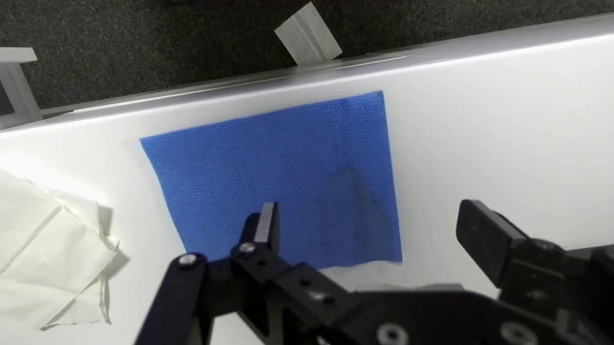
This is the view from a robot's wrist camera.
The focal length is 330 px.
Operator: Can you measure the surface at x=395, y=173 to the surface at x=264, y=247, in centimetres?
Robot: Around 25 centimetres, point to point.
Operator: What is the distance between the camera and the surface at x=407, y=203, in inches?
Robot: 14 inches from the camera.
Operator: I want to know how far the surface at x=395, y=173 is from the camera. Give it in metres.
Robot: The surface at x=395, y=173 sits about 0.34 metres away.
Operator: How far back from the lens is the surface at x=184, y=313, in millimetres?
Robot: Maybe 85 millimetres.
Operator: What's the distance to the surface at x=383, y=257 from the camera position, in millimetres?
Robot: Maybe 376 millimetres.
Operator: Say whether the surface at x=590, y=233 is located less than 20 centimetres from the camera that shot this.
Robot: No.
